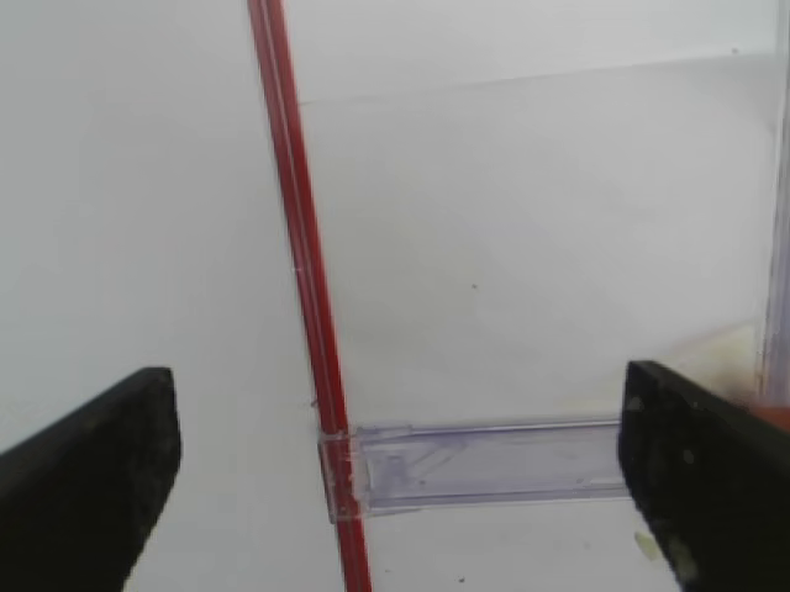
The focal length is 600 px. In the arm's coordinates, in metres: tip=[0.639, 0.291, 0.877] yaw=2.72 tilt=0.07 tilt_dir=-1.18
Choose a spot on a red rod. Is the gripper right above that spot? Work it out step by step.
Red rod: at (269, 31)
Going straight down, the gripper lands at: (410, 255)
Offset right in the picture ≈ -0.044 m
Offset up in the picture ≈ 0.074 m
Picture right, in the arm's axes = (cos(yaw), sin(yaw)) = (cos(2.72), sin(2.72)) = (-0.912, 0.409)
Picture up, in the arm's axes = (-sin(yaw), cos(yaw)) = (-0.409, -0.912)
Move = offset right * picture right + offset up * picture up = -0.044 * (-0.912, 0.409) + 0.074 * (-0.409, -0.912) = (0.010, -0.085) m
New position = tip + move = (0.639, 0.291) + (0.010, -0.085) = (0.649, 0.206) m
Length of the move = sqrt(0.010^2 + (-0.085)^2) = 0.086 m
Lined up (within 0.02 m)? 0.086 >= 0.02, so no
